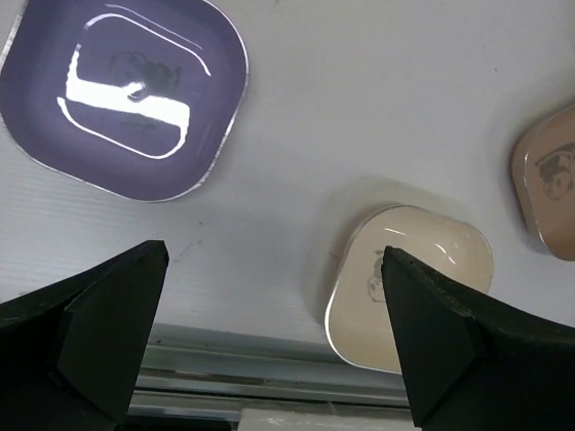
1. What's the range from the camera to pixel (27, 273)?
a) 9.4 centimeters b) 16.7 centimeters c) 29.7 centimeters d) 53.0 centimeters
c) 29.7 centimeters
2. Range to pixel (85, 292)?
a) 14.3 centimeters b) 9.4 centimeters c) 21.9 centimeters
b) 9.4 centimeters
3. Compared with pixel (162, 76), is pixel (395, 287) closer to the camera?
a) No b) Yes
b) Yes
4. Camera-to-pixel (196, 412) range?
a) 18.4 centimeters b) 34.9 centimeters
b) 34.9 centimeters
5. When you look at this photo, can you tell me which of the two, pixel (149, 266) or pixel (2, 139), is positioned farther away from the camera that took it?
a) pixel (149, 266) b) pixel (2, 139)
b) pixel (2, 139)
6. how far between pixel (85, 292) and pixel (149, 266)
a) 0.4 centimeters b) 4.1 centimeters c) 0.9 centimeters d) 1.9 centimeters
b) 4.1 centimeters
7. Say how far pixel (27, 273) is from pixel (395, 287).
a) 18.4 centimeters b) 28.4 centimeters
b) 28.4 centimeters
